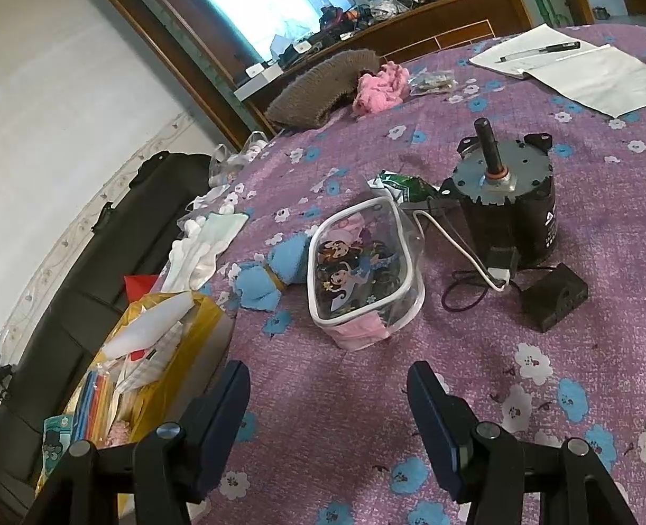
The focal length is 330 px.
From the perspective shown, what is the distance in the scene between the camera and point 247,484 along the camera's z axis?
0.155m

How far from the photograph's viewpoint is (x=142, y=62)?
1381 millimetres

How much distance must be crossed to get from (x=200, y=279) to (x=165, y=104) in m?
1.641

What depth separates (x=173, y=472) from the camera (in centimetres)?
6.1

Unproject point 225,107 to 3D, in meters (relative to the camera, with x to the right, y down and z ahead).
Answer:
(-0.508, -0.822, 1.528)

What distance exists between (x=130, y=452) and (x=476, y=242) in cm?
18.3

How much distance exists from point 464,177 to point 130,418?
0.901 ft

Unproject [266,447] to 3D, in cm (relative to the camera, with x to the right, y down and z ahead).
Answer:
(-3.4, 10.8, 16.8)

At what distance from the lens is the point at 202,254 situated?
395 millimetres

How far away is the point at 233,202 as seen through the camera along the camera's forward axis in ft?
1.584

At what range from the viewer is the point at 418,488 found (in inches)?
4.36

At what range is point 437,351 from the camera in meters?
0.154

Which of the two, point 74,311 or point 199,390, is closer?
point 199,390

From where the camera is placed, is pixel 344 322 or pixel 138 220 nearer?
pixel 344 322

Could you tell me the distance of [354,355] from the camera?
0.601 ft

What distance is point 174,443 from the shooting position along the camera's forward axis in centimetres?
6.8

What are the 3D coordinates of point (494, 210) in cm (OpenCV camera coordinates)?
(8.0, -2.5, 13.8)

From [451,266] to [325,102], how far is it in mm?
446

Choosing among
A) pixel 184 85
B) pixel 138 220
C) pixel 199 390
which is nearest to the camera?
pixel 199 390

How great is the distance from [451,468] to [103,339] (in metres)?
1.229

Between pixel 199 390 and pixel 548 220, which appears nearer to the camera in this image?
pixel 548 220

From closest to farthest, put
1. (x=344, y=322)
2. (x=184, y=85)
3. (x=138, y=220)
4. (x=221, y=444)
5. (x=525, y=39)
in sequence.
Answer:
(x=221, y=444), (x=344, y=322), (x=525, y=39), (x=138, y=220), (x=184, y=85)

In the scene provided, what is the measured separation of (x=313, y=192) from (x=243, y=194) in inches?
6.88
